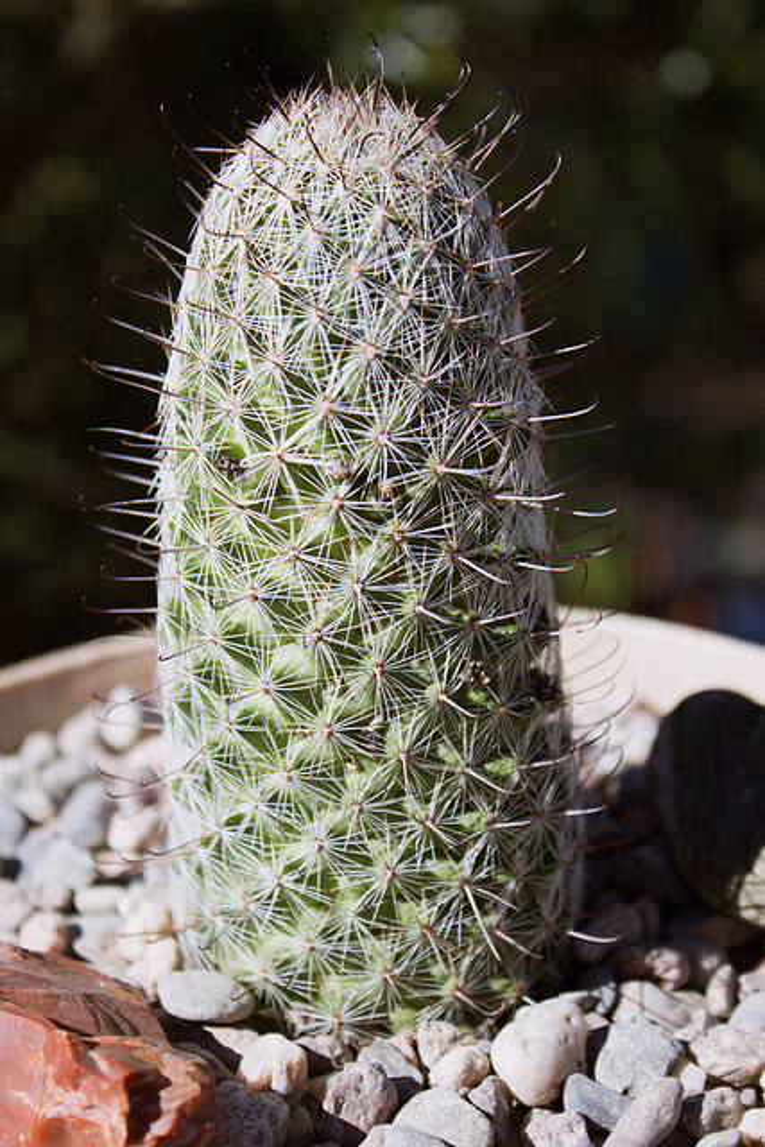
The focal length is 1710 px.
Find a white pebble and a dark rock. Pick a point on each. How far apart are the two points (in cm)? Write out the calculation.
White pebble: at (540, 1051), depth ≈ 21.8 cm
Dark rock: at (355, 1103), depth ≈ 21.4 cm
Difference in the image plane ≈ 2.4 cm
Depth difference = 21.8 − 21.4 = 0.4 cm
Distance = √(difference in the image plane² + depth difference²) = √(2.4² + 0.4²) = 2.4 cm
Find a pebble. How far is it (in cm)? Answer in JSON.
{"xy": [203, 997], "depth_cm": 22.8}
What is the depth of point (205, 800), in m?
0.229
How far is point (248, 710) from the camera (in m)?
0.219
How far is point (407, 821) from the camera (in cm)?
22.0
